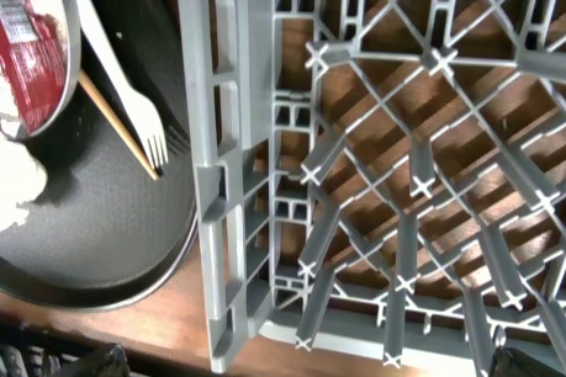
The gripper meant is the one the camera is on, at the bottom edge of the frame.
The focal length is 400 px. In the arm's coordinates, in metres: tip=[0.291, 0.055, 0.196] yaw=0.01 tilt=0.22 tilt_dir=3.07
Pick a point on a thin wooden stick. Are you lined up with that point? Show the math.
Thin wooden stick: at (84, 80)
Going straight down, the gripper lands at: (374, 155)
Error right in the picture ≈ -0.218 m
Error up in the picture ≈ 0.048 m
Picture right, in the arm's axes = (cos(yaw), sin(yaw)) = (cos(0.01), sin(0.01)) = (1.000, 0.010)
Picture up, in the arm's axes = (-sin(yaw), cos(yaw)) = (-0.010, 1.000)
Move = error right × picture right + error up × picture up = -0.218 × (1.000, 0.010) + 0.048 × (-0.010, 1.000) = (-0.218, 0.046) m
New position = tip + move = (0.291, 0.055) + (-0.218, 0.046) = (0.073, 0.101) m
Length of the move = √((-0.218)² + 0.046²) = 0.223 m
Lined up (within 0.02 m)? 0.223 ≥ 0.02, so no
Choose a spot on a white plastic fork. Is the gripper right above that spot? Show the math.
White plastic fork: at (138, 106)
Going straight down, the gripper lands at: (374, 155)
Error right in the picture ≈ -0.174 m
Error up in the picture ≈ 0.031 m
Picture right, in the arm's axes = (cos(yaw), sin(yaw)) = (cos(0.01), sin(0.01)) = (1.000, 0.010)
Picture up, in the arm's axes = (-sin(yaw), cos(yaw)) = (-0.010, 1.000)
Move = error right × picture right + error up × picture up = -0.174 × (1.000, 0.010) + 0.031 × (-0.010, 1.000) = (-0.174, 0.029) m
New position = tip + move = (0.291, 0.055) + (-0.174, 0.029) = (0.117, 0.084) m
Length of the move = √((-0.174)² + 0.029²) = 0.176 m
Lined up (within 0.02 m)? 0.176 ≥ 0.02, so no
